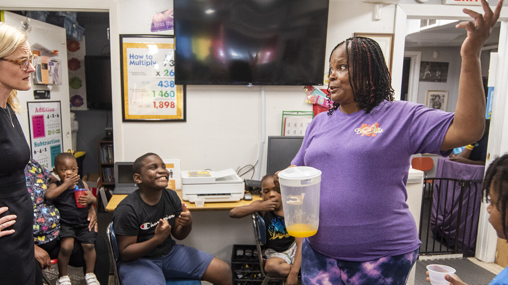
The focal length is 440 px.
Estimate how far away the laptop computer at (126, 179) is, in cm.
350.2
